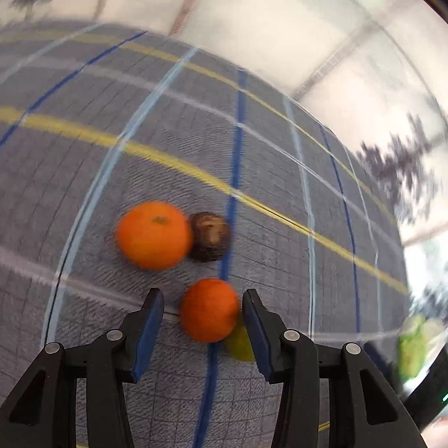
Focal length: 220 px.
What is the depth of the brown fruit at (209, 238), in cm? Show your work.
Actual span ≈ 3.3 cm
Opposite edges: (209, 261), (210, 212)
Span in pixels = √((210 − 209)² + (261 − 212)²) = 49 px
Depth = focal length × actual span ÷ span in pixels = 220 × 3.3 ÷ 49 = 14.8 cm
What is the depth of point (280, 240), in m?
0.192
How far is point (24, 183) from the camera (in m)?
0.111
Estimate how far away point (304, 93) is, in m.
0.592
